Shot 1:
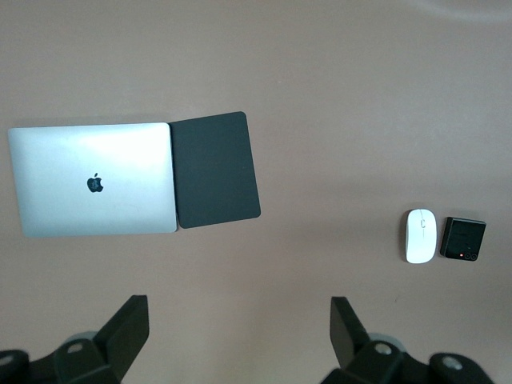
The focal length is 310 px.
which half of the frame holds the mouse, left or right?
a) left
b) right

b)

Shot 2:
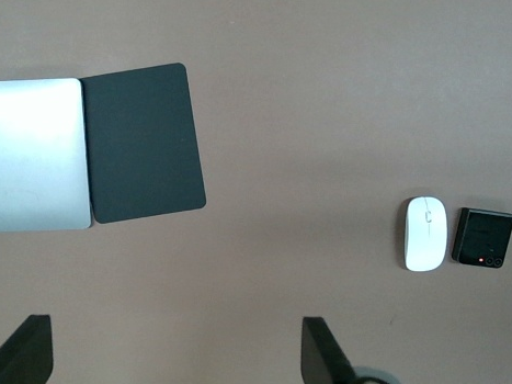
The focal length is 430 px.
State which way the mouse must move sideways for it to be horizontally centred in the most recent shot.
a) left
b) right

a)

